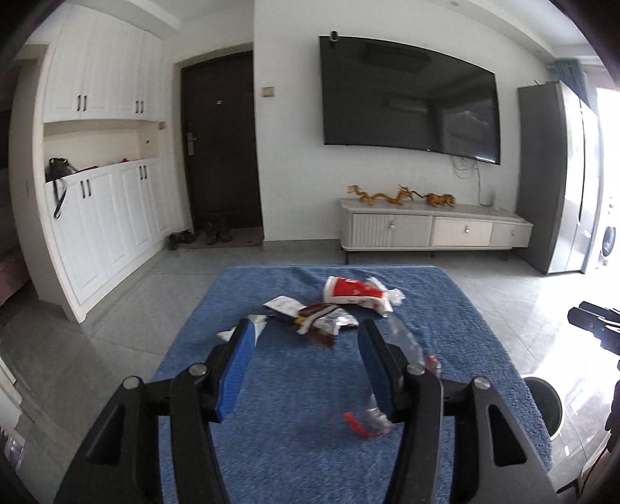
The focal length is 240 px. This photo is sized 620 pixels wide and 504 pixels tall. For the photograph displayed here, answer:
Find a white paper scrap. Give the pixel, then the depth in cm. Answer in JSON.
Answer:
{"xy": [283, 304], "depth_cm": 42.2}

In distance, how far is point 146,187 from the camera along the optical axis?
1.774 meters

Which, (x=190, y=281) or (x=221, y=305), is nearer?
(x=221, y=305)

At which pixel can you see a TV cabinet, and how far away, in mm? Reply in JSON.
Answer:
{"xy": [430, 229], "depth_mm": 1500}

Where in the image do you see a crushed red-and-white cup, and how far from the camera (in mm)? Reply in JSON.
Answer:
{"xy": [355, 293], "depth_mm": 439}

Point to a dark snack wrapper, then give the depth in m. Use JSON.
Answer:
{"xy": [324, 322], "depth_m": 0.358}

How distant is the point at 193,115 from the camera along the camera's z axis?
6.493 feet

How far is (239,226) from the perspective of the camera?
2.443 m

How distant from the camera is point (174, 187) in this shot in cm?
209.2

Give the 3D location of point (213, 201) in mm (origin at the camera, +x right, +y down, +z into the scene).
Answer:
(-999, -638, 2360)

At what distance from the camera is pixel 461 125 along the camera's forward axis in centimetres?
134.6

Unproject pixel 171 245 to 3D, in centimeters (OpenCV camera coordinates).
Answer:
(-136.0, -15.4, 211.3)

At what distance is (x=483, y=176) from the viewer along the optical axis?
1.551 metres

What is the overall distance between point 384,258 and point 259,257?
0.957 m

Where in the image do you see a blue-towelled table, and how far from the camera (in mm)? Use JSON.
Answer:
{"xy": [295, 438], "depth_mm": 227}

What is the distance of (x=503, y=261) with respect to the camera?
62.85 inches

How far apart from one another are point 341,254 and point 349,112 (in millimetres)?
1037

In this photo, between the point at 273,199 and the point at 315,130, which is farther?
the point at 273,199

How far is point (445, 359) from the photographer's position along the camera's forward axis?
12.28 inches

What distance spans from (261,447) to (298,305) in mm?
251

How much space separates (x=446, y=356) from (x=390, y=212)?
4.193 feet

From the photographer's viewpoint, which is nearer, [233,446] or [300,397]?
[233,446]

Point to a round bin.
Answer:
(545, 403)
